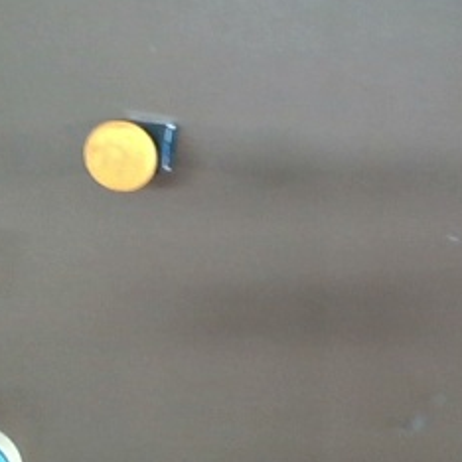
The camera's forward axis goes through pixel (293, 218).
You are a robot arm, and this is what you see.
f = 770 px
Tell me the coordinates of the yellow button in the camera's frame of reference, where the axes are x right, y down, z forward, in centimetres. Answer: [-9.6, -3.5, 42.1]
